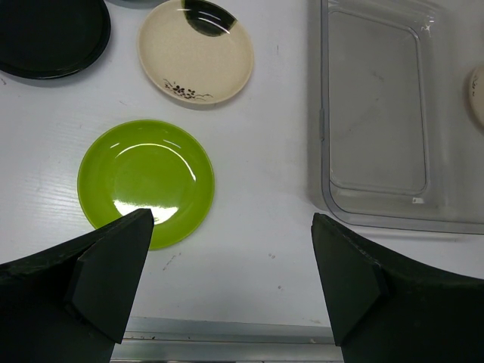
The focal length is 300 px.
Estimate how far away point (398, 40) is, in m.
0.501
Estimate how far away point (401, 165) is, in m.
0.459
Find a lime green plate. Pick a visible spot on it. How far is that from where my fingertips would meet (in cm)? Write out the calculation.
Where the fingertips would meet: pixel (229, 217), depth ≈ 14.9 cm
Lime green plate: pixel (147, 178), depth ≈ 35.3 cm
Ahead = object depth − fingertip depth = 35.3 − 14.9 = 20.4 cm
Right of the fingertips ≈ -10.6 cm
Down from the fingertips ≈ -2.4 cm
Straight-line distance = √(ahead² + right² + down²) = √(20.4² + (-10.6)² + (-2.4)²) = 23.1 cm
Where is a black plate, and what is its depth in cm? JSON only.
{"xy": [49, 38], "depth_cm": 34.6}
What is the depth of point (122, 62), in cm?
36.9
